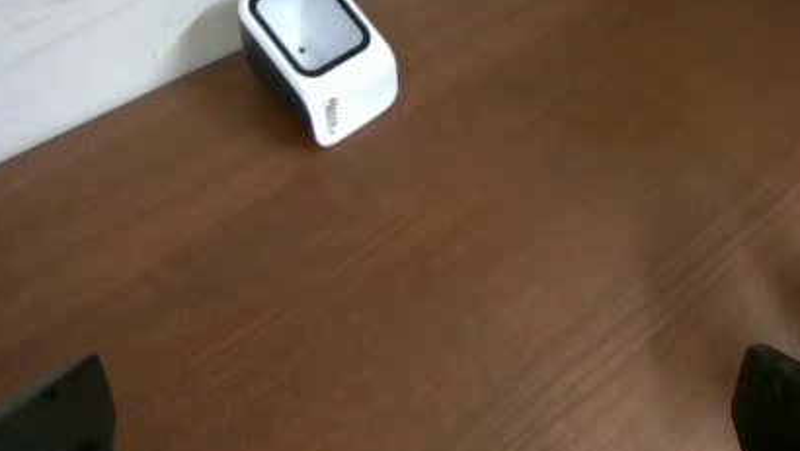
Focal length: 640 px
The lateral correction needed for the scanner @ <319, 55> is to the left.
Moving straight along its axis, the tool tip reaches the level of the scanner @ <319, 55> after forty-two centimetres.
